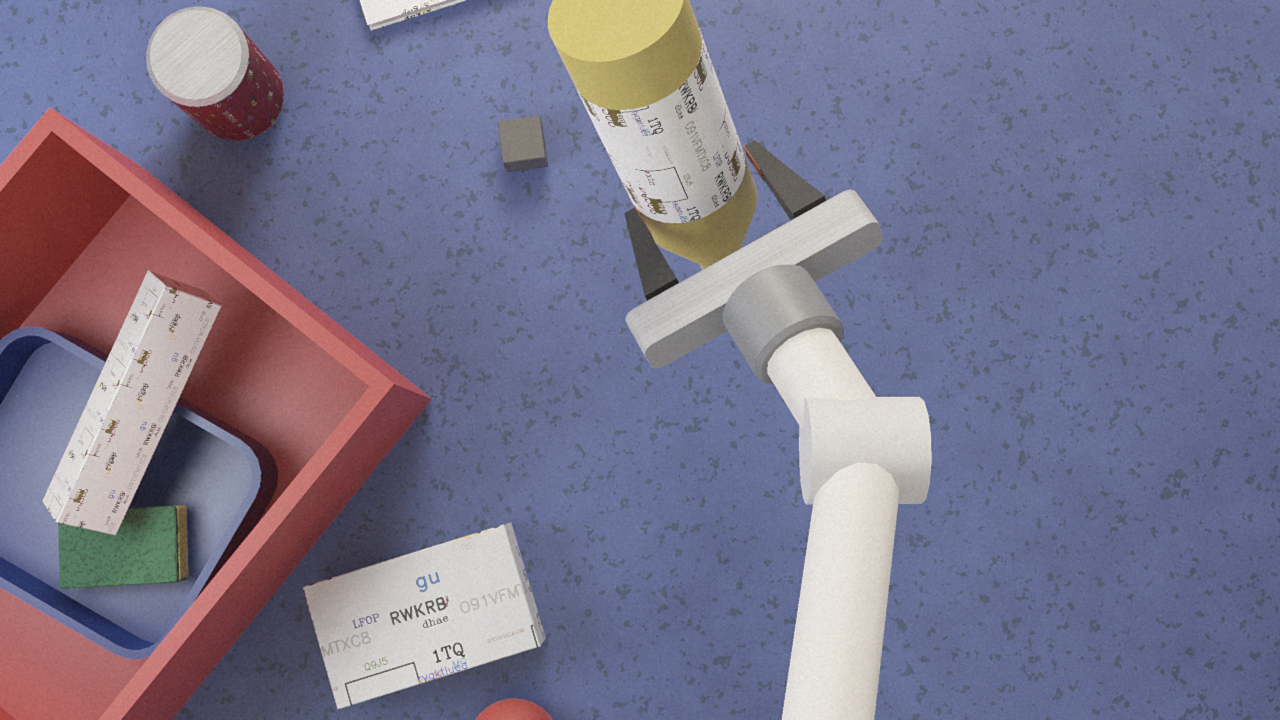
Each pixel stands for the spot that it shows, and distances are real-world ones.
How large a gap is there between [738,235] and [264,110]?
42.0cm

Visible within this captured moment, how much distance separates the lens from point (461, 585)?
102.1 centimetres

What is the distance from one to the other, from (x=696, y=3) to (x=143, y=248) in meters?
0.48

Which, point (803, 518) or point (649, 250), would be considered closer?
point (649, 250)

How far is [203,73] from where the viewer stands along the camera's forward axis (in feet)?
3.29

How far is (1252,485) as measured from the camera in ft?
3.57

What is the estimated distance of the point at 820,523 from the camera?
2.318ft

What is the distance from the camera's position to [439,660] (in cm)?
101.6

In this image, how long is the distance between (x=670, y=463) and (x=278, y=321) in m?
0.33

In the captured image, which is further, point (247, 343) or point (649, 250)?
point (247, 343)

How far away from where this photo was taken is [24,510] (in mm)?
1078

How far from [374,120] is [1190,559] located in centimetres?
72.8

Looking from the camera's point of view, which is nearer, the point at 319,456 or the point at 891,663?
the point at 319,456

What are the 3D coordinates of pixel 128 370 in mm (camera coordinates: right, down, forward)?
(-362, 7, 984)

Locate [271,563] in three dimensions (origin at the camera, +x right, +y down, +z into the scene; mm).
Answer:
(-260, 144, 983)

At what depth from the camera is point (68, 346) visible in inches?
41.00

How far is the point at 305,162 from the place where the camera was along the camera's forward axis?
110.8cm
